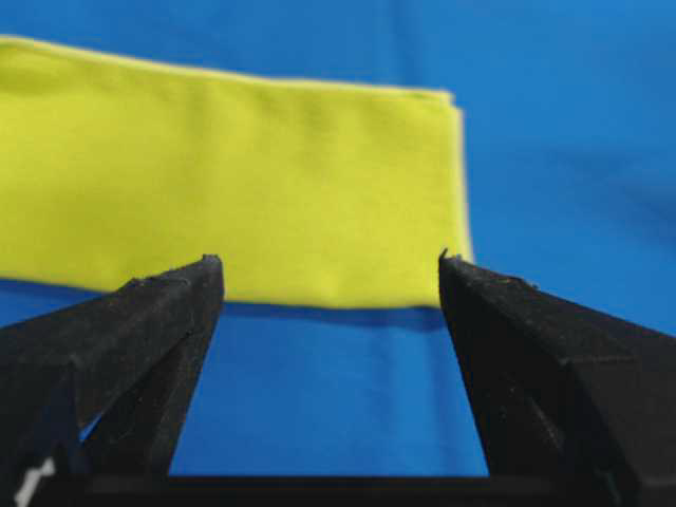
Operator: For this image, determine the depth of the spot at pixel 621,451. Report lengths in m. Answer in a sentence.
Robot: In camera coordinates, the spot at pixel 621,451 has a depth of 0.09 meters.
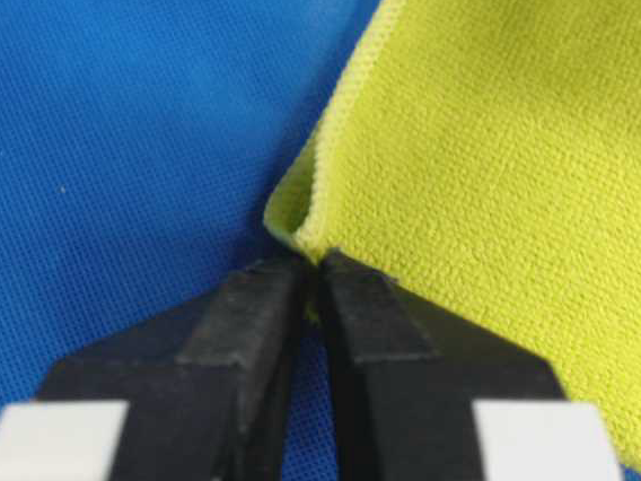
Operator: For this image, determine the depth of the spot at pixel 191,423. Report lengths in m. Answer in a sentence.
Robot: In camera coordinates, the spot at pixel 191,423 has a depth of 0.08 meters.
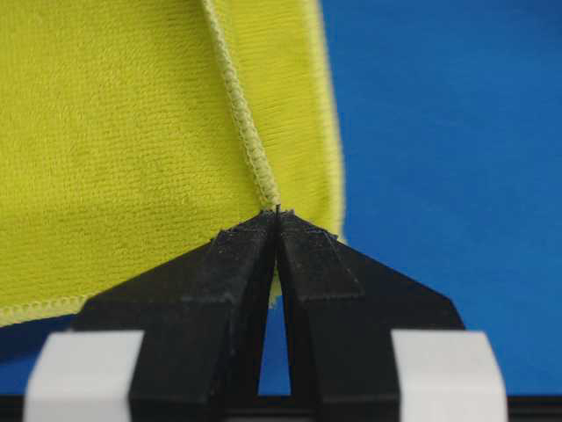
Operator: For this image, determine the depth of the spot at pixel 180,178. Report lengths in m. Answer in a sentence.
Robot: In camera coordinates, the spot at pixel 180,178 has a depth of 0.18 meters.
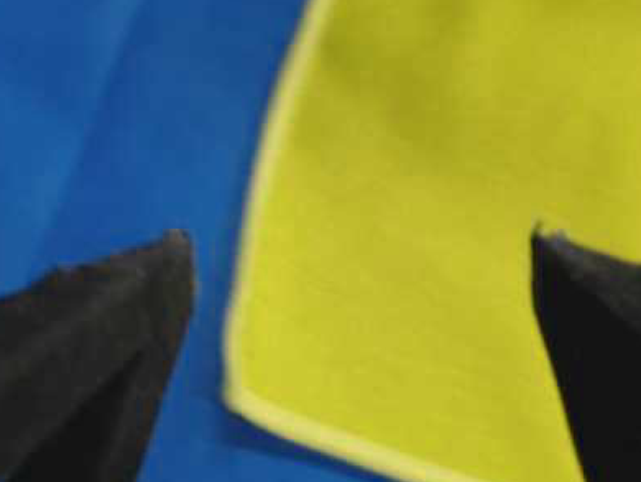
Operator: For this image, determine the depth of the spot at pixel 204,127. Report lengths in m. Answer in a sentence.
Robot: In camera coordinates, the spot at pixel 204,127 has a depth of 0.30 meters.
